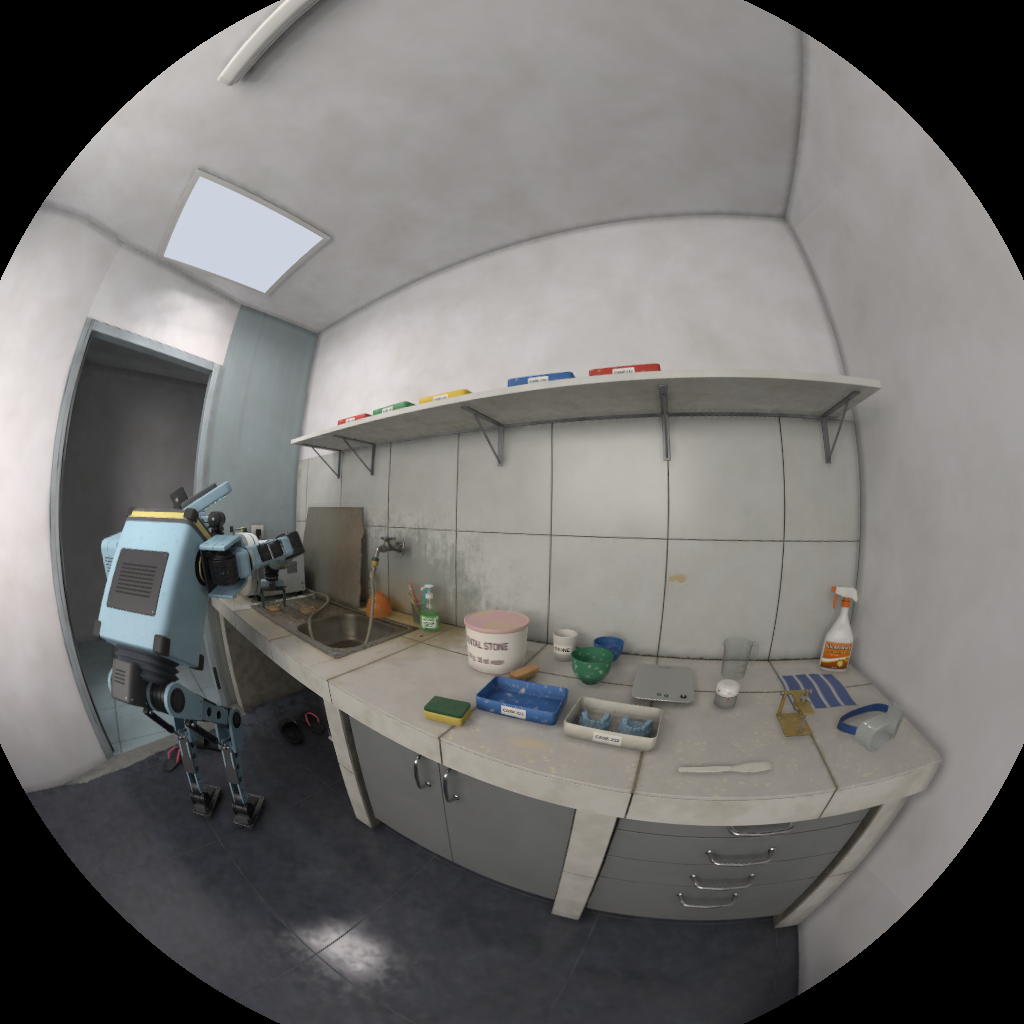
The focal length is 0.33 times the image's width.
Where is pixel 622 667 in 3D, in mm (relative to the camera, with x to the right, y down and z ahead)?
(343, 483, 939)

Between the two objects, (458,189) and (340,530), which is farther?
(340,530)

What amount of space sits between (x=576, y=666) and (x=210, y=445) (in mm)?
2105

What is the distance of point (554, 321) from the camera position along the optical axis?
1.179m

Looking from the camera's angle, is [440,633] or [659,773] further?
[440,633]

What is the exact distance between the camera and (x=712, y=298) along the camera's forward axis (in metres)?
0.907

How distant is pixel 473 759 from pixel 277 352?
2407mm

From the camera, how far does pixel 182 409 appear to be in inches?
83.00

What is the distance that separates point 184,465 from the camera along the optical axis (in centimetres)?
220.4

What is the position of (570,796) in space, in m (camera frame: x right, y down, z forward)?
(0.108, 0.524, 0.463)

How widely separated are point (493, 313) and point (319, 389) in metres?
1.314

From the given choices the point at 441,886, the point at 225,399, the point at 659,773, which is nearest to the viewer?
the point at 659,773

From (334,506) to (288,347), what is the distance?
1192 millimetres

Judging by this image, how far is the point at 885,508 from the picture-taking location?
0.543m

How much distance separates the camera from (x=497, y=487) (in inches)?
49.91

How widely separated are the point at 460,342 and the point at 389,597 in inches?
48.43

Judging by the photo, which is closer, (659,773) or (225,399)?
(659,773)

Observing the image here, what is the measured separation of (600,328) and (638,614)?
40.33 inches

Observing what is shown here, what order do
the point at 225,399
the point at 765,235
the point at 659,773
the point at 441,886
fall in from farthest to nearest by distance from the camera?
1. the point at 225,399
2. the point at 765,235
3. the point at 441,886
4. the point at 659,773

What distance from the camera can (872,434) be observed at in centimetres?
58.9

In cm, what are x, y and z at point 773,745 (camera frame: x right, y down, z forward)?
(54.1, 48.3, 43.1)

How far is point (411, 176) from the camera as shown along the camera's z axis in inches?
31.36

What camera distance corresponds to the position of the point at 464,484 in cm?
133.3
